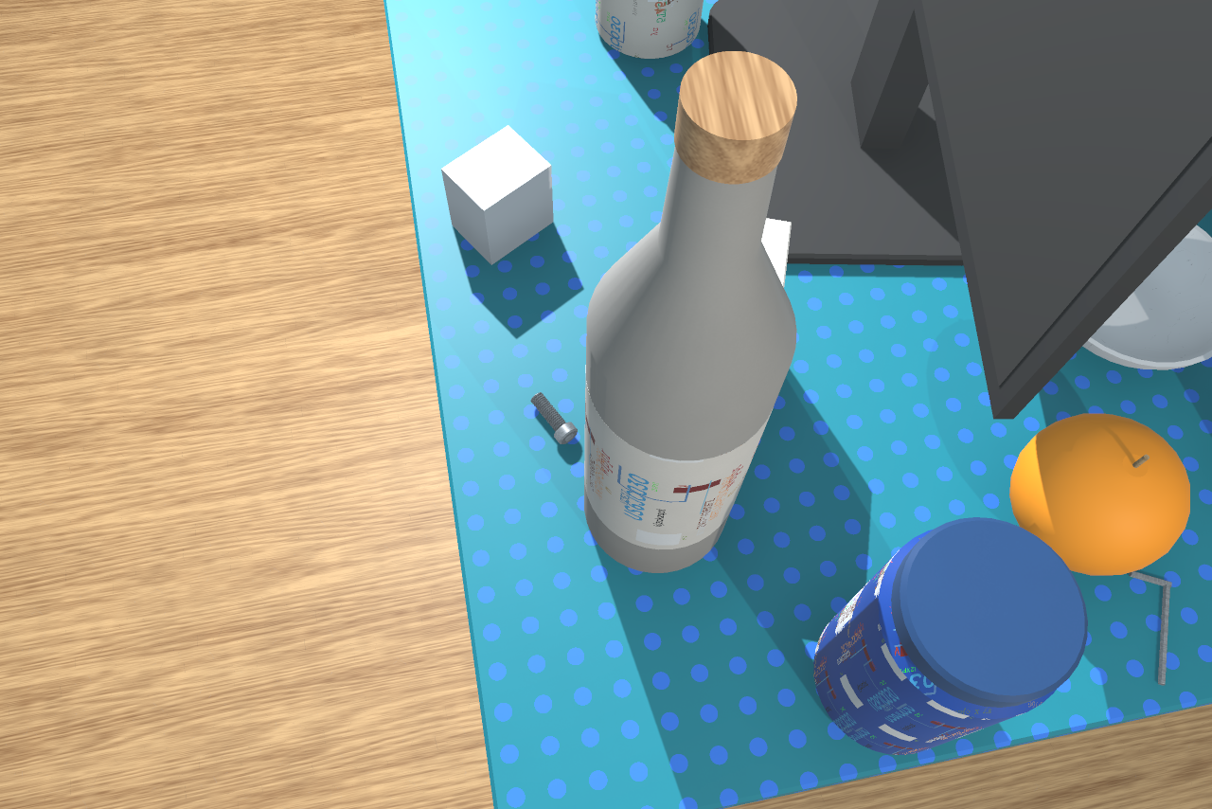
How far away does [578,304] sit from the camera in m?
0.57

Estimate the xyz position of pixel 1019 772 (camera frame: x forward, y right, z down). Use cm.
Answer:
(125.0, 52.8, 47.0)

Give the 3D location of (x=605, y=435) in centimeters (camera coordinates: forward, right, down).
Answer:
(38.3, 0.0, 1.2)

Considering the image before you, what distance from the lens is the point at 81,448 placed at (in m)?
1.41

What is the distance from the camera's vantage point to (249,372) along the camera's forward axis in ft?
4.83

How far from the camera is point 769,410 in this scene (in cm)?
36.6

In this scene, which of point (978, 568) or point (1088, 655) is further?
point (1088, 655)

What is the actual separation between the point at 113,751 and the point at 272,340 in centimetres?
60.8

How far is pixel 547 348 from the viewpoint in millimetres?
559

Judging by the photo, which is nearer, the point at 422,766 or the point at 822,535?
the point at 822,535

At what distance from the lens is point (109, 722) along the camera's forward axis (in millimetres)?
1249

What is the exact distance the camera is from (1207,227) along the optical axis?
0.61 meters

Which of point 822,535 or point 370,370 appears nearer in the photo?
point 822,535

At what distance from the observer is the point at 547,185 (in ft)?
1.85

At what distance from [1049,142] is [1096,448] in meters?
0.18

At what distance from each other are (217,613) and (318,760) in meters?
0.24

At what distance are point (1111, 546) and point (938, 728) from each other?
5.45 inches
